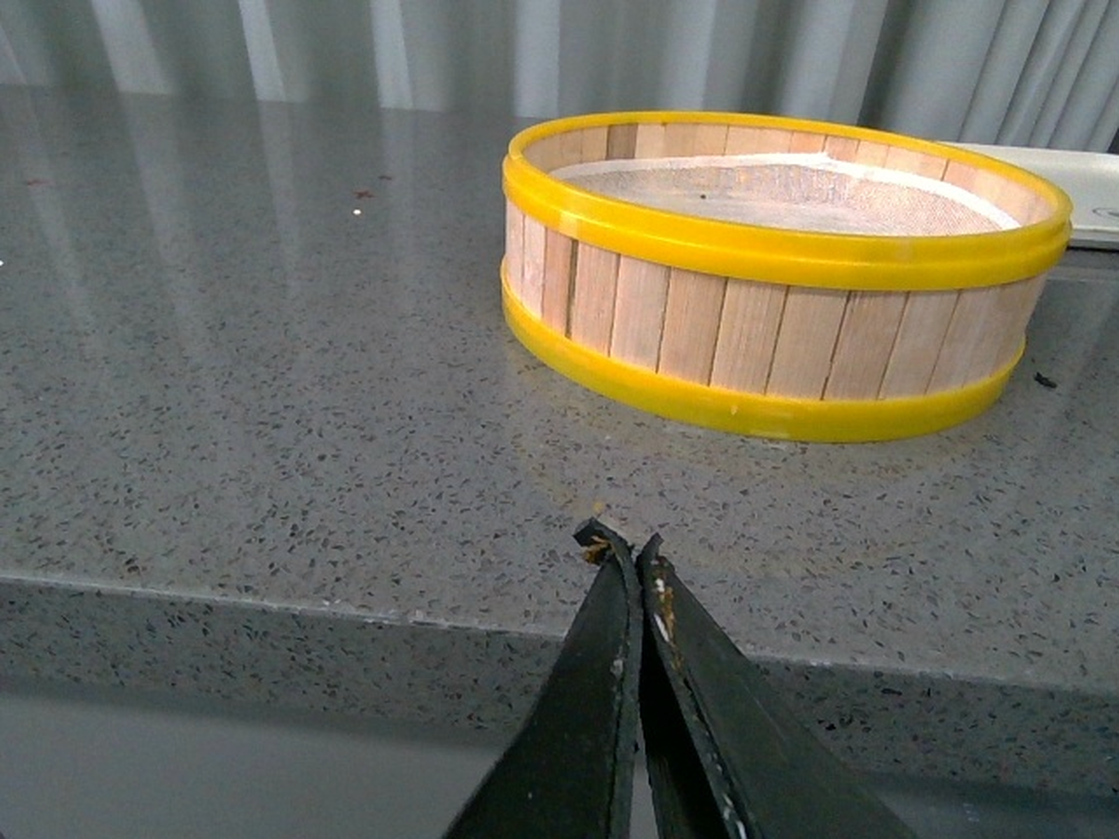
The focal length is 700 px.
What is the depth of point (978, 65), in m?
0.678
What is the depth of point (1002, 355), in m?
0.240
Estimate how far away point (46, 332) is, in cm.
27.2
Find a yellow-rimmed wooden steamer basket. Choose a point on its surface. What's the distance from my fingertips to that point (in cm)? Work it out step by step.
Where the fingertips would meet: at (620, 576), depth ≈ 10.2 cm
Yellow-rimmed wooden steamer basket: at (724, 322), depth ≈ 21.4 cm
Forward = object depth - fingertip depth = 21.4 - 10.2 = 11.2 cm
Right of the fingertips ≈ 4.2 cm
Down from the fingertips ≈ -5.4 cm
Total distance = sqrt(forward^2 + right^2 + down^2) = sqrt(11.2^2 + 4.2^2 + (-5.4)^2) = 13.1 cm
